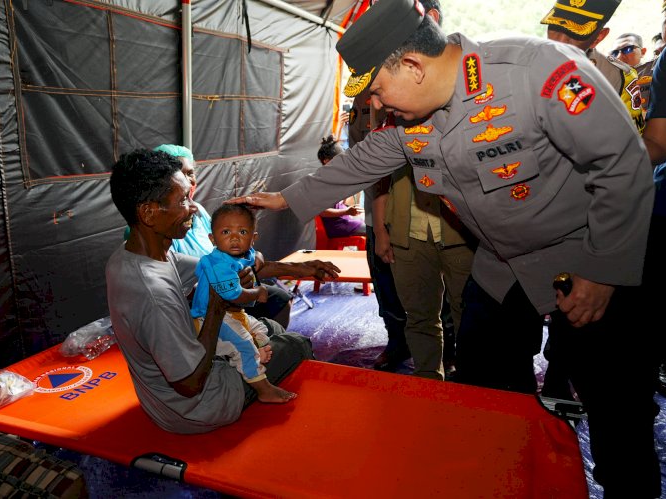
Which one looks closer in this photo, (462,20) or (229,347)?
(229,347)

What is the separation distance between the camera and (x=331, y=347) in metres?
3.76

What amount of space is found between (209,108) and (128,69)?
1.07m

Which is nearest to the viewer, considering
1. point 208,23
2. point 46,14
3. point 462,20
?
point 46,14

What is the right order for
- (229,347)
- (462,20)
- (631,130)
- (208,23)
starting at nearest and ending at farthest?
(631,130) < (229,347) < (208,23) < (462,20)

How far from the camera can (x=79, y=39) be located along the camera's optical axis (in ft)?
9.64

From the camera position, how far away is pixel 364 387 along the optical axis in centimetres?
234

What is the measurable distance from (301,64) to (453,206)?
469cm

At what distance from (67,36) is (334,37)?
4.57 meters

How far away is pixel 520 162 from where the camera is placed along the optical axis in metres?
1.56

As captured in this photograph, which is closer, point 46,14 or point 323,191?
point 323,191

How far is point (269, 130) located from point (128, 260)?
4.22 metres

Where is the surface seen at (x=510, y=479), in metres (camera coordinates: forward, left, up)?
(1.71, -0.61, -0.80)

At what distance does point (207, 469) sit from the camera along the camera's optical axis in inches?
67.3

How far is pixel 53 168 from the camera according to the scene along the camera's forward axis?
9.45 feet

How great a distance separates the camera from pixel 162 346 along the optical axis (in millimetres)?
1553

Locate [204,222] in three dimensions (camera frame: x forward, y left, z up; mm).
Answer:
(3127, 825, 176)

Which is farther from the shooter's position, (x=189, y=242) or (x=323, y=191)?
(x=189, y=242)

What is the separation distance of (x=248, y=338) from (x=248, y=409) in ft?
1.05

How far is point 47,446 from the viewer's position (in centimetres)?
245

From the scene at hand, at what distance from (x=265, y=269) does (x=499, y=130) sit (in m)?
1.31

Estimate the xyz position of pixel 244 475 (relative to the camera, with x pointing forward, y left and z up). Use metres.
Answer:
(1.69, 0.31, -0.78)

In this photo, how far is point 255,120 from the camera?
205 inches
